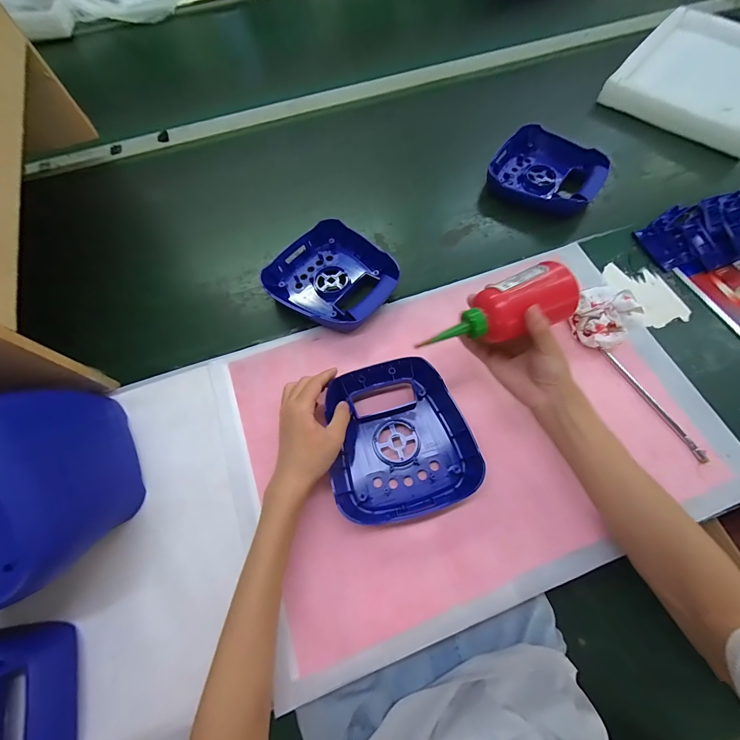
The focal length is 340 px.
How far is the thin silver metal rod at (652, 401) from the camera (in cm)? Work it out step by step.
Endpoints: (607, 351), (707, 463)
Real span ≈ 19.5 cm
Span in pixels = √((707 - 607)² + (463 - 351)²) = 150 px
Distance from the camera = focal length × real span / span in pixels = 340 × 19.5 / 150 = 44.2 cm
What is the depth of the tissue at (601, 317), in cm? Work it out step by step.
Endpoints: (573, 314), (641, 314)
Real span ≈ 9.1 cm
Span in pixels = 641 - 573 = 68 px
Distance from the camera = focal length × real span / span in pixels = 340 × 9.1 / 68 = 45.5 cm
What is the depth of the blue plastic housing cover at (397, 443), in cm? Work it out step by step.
Endpoints: (405, 357), (405, 521)
Real span ≈ 19.7 cm
Span in pixels = 521 - 357 = 164 px
Distance from the camera = focal length × real span / span in pixels = 340 × 19.7 / 164 = 40.8 cm
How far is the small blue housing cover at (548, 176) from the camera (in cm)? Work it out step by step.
Endpoints: (497, 151), (597, 194)
Real span ≈ 19.2 cm
Span in pixels = √((597 - 497)² + (194 - 151)²) = 109 px
Distance from the camera = focal length × real span / span in pixels = 340 × 19.2 / 109 = 59.9 cm
